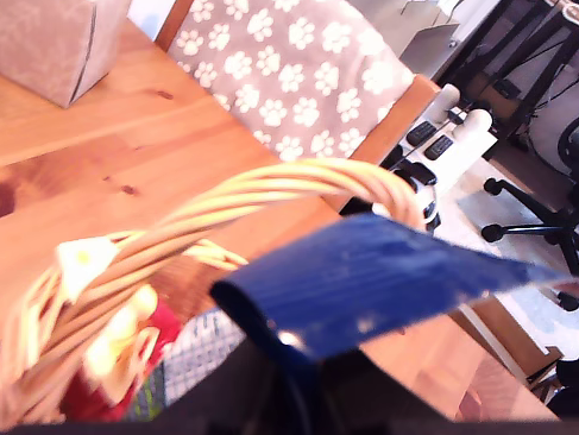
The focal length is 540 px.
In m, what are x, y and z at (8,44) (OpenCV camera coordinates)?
(-0.261, -0.161, 0.491)

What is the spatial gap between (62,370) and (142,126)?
409 mm

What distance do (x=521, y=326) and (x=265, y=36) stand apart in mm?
1457

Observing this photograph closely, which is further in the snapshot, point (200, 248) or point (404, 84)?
point (404, 84)

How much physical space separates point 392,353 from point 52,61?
1.374 ft

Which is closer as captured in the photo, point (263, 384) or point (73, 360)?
point (263, 384)

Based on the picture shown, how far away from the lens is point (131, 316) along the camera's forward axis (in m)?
0.283

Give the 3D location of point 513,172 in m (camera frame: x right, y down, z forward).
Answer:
(1.095, -0.220, 2.668)

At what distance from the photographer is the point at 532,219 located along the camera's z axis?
2.356 m

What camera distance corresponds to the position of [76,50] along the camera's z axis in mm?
482

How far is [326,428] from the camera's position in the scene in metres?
0.094

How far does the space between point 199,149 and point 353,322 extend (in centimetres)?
51.7

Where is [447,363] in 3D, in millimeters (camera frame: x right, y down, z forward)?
(155, 143, 538)

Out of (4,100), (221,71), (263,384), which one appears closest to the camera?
(263,384)

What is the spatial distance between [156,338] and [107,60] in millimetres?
373

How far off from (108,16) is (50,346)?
0.394 meters

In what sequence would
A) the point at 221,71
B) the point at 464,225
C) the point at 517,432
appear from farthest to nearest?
the point at 464,225, the point at 221,71, the point at 517,432

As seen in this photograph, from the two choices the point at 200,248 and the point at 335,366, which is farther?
the point at 200,248

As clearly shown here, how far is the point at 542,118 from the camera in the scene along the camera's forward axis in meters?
2.645

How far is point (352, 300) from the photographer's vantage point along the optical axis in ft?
0.290

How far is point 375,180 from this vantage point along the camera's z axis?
196 mm

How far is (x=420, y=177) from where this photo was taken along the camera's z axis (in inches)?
55.53

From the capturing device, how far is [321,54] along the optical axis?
1.888ft
